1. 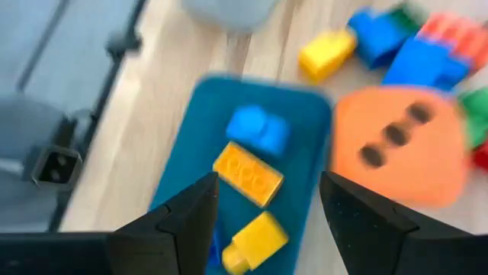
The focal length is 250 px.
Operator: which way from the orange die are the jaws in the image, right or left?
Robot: left
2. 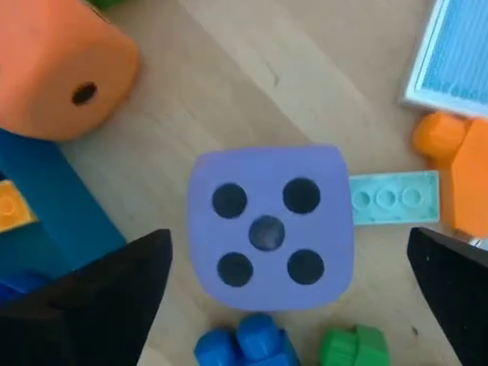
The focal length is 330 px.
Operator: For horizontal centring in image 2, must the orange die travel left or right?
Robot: right
